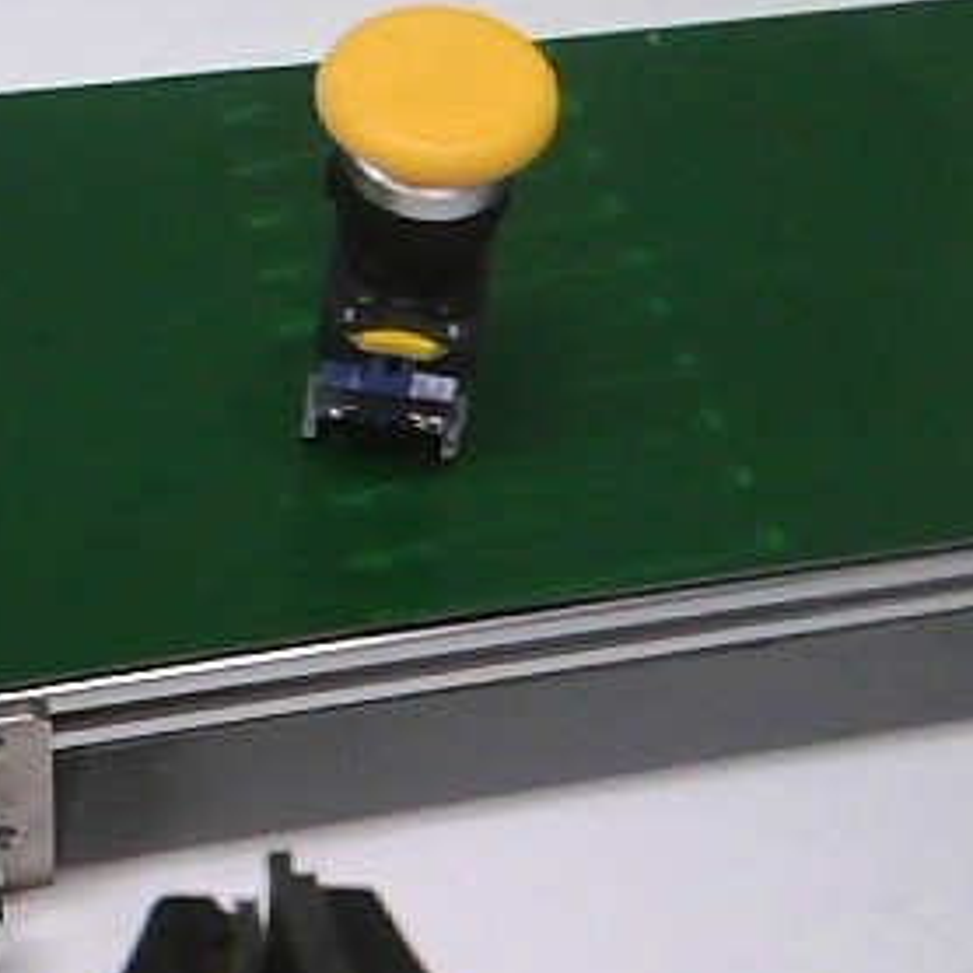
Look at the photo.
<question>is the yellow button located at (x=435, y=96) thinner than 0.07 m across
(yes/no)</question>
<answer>Yes</answer>
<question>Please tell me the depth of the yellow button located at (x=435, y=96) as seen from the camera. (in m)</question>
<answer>0.273 m</answer>
